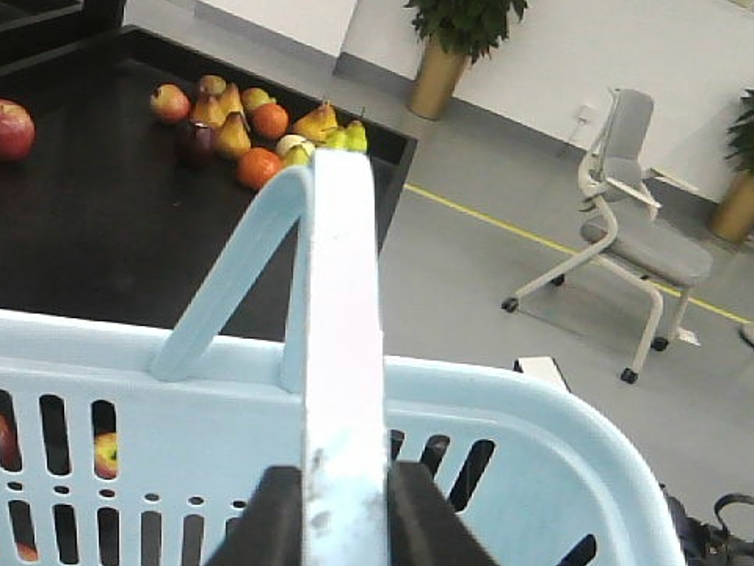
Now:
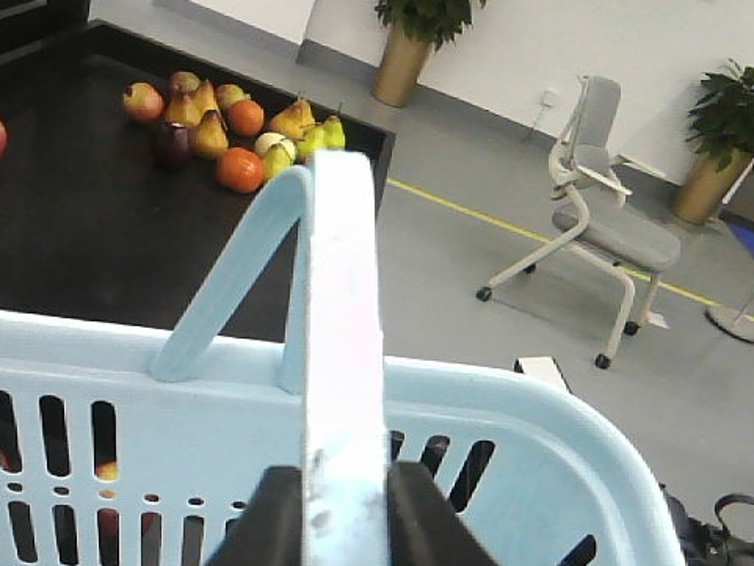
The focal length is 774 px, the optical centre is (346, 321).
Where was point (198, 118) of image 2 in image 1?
[222, 119]
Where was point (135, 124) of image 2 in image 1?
[161, 124]
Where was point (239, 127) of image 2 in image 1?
[263, 130]
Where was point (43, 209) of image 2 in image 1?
[66, 200]
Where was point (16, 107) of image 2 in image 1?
[48, 104]
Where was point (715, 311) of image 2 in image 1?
[749, 329]
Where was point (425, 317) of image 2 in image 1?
[449, 326]
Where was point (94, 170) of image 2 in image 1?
[119, 166]
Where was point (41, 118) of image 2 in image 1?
[71, 116]
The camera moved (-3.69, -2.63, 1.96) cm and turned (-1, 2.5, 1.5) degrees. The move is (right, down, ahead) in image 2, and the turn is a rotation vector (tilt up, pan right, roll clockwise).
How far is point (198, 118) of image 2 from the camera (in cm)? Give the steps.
Match in image 1: (222, 119)
Lens distortion: small
Corrected for the turn = (222, 119) rotated by (1, -2.5, -1.5) degrees = (181, 107)
Disparity in x = 181 - 198 = -17 px
Pixels from centre = 181 - 346 = -165 px
Depth = (focal length * move right - pixels from centre * move ahead) / disparity = (774 * (-3.69) - (-165) * 1.96) / (-17) = (-2856.06 - (-323.4)) / (-17) = -2532.66 / (-17) = 149.0 cm
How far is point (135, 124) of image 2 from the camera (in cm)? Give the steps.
Match in image 1: (161, 124)
Lens distortion: small
Corrected for the turn = (161, 124) rotated by (1, -2.5, -1.5) degrees = (119, 113)
Disparity in x = 119 - 135 = -16 px
Pixels from centre = 119 - 346 = -227 px
Depth = (focal length * move right - pixels from centre * move ahead) / disparity = (774 * (-3.69) - (-227) * 1.96) / (-16) = (-2856.06 - (-444.92)) / (-16) = -2411.14 / (-16) = 150.7 cm
